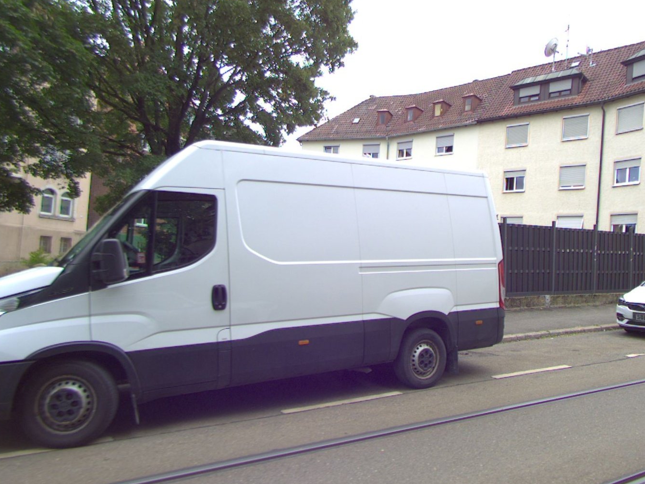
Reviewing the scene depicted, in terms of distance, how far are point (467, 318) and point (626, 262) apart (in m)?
11.7

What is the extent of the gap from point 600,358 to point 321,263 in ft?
15.8

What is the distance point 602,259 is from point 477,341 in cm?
1038

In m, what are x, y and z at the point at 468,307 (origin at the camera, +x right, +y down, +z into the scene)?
(1.81, 0.79, 5.76)

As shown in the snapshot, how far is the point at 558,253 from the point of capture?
42.4 feet

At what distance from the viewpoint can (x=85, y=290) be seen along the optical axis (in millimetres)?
3812

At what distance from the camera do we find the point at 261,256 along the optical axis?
4.55 m

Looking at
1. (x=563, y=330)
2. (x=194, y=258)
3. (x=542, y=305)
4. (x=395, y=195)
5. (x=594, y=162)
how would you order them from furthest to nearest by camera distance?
(x=594, y=162)
(x=542, y=305)
(x=563, y=330)
(x=395, y=195)
(x=194, y=258)

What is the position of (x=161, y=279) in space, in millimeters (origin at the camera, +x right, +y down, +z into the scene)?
(-1361, 305, 4084)

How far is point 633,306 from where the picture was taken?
353 inches

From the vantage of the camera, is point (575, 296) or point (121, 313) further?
point (575, 296)

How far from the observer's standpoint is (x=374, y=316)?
16.6 feet

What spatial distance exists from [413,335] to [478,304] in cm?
110

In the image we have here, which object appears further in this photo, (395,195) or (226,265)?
(395,195)

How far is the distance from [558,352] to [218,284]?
18.5 ft

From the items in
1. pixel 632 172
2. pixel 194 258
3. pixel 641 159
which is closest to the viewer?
pixel 194 258

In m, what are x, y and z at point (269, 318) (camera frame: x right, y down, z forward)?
(-0.51, 0.71, 4.55)

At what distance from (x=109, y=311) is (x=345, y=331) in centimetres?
220

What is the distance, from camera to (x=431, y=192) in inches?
225

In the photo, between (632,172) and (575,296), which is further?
(632,172)

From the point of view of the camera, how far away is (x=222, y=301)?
4326 mm

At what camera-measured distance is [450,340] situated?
5653 millimetres

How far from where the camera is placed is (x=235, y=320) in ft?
14.4
